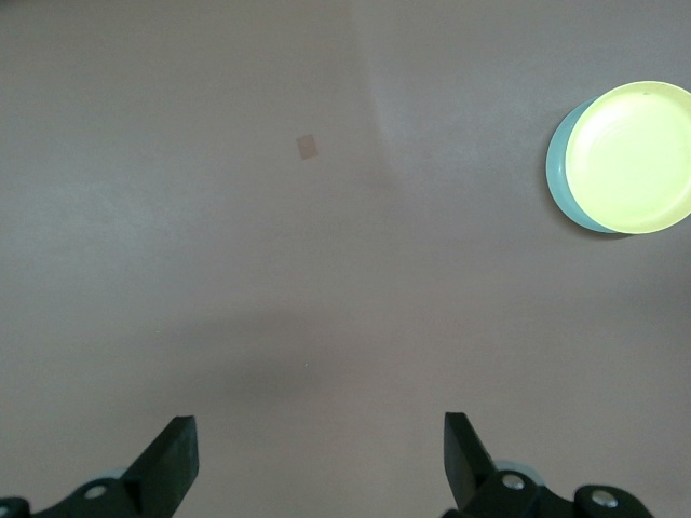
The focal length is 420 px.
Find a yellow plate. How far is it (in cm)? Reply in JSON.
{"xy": [629, 142], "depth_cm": 52.2}
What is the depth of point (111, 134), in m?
0.580
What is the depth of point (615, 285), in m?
0.562
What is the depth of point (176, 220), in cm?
58.7
